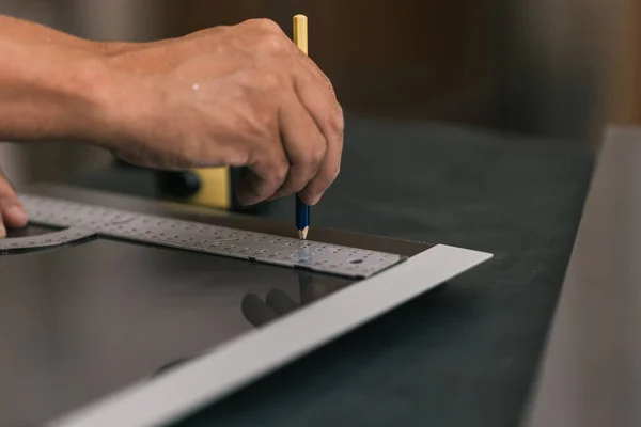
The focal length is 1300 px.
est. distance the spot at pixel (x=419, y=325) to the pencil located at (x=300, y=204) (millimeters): 104
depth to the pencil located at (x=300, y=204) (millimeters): 677
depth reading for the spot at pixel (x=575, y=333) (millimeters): 588
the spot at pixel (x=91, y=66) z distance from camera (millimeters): 599
